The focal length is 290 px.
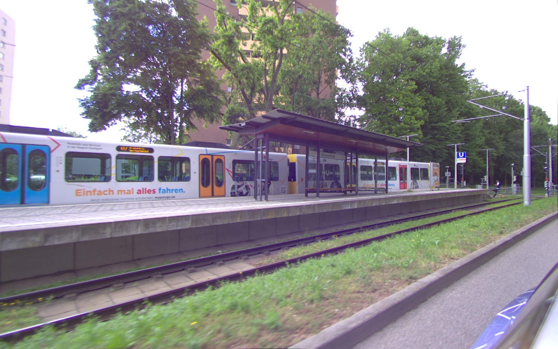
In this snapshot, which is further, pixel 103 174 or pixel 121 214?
pixel 103 174

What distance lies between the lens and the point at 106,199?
11.6 meters

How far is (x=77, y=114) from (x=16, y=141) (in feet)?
28.3

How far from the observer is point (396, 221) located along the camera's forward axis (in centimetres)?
1339

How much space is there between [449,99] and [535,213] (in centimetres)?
3344

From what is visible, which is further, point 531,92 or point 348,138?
point 531,92

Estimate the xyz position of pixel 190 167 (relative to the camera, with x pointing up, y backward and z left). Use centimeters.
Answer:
(16, -1383, 408)

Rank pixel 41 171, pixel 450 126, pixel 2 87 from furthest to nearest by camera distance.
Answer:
pixel 2 87
pixel 450 126
pixel 41 171

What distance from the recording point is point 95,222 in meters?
6.11

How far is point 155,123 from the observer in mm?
19821

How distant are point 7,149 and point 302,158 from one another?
566 inches

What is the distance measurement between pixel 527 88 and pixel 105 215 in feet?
74.1

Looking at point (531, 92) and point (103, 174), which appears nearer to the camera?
point (103, 174)

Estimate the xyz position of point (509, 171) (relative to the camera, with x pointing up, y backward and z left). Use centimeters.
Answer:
(-2, -5046, -4096)

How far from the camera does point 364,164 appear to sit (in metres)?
22.3

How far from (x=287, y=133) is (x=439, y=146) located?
31.1 m

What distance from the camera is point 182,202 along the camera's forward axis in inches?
449

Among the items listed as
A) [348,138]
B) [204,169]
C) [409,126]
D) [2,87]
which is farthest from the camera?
[2,87]

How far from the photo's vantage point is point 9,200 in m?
9.82

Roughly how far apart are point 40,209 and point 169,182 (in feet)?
16.2

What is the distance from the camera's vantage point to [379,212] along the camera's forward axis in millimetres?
15025

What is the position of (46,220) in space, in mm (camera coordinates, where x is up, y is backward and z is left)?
(-1064, -6555, 5205)

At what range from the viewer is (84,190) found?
11.2 meters
